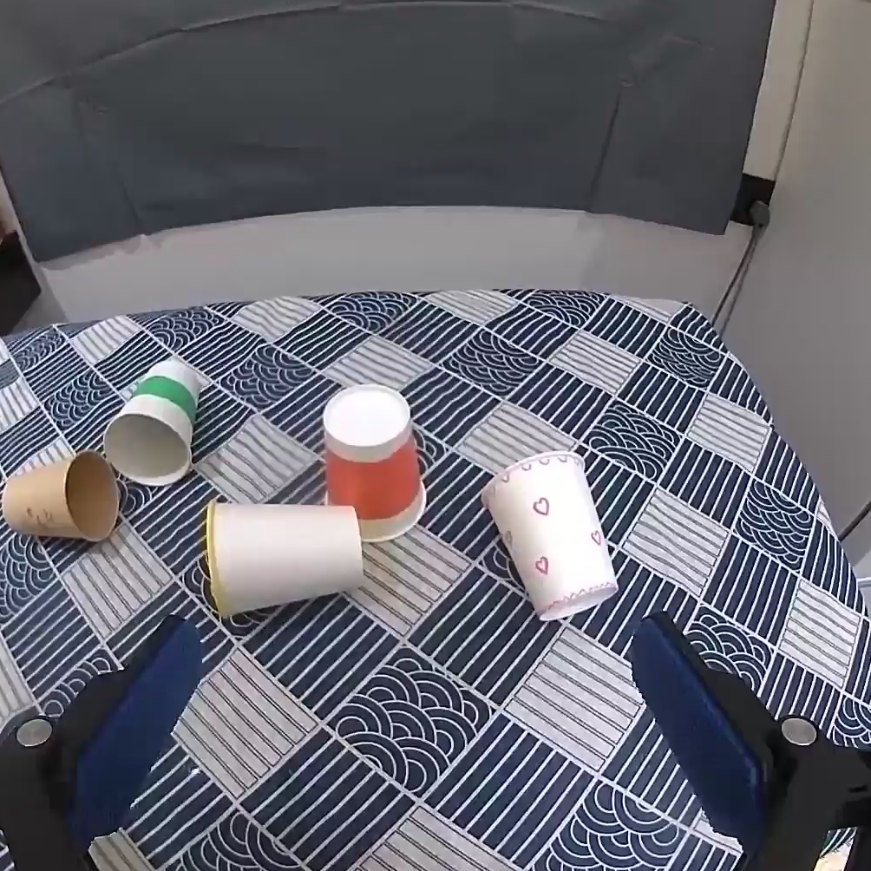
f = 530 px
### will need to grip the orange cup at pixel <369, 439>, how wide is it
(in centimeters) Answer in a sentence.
I'd say 5.9 centimetres.

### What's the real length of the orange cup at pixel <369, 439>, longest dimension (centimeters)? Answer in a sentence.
That's around 10.6 centimetres.

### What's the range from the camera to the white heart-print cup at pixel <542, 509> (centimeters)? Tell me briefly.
30.7 centimetres or so.

